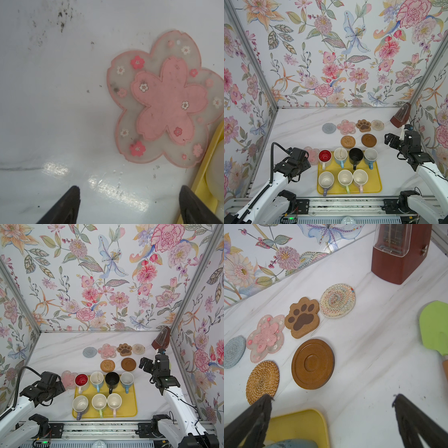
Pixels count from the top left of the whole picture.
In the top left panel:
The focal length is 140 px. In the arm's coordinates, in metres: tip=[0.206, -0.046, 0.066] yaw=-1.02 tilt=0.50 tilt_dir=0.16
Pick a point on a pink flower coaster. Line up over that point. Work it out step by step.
Pink flower coaster: at (166, 100)
Spot straight below the gripper: (117, 165)
Gap right in the image ≈ 0.059 m
Gap up in the image ≈ 0.069 m
Image right, in the arm's axes = (cos(yaw), sin(yaw)) = (cos(-1.02), sin(-1.02)) = (0.523, -0.852)
Image up, in the arm's axes = (-sin(yaw), cos(yaw)) = (0.852, 0.523)
Move = gap right × image right + gap up × image up = 0.059 × (0.523, -0.852) + 0.069 × (0.852, 0.523) = (0.090, -0.014) m
New position = tip + move = (0.206, -0.046) + (0.090, -0.014) = (0.296, -0.060) m
Length of the move = √(0.090² + (-0.014)²) = 0.091 m
Lined up already (within 0.02 m)? 0.091 ≥ 0.02, so no
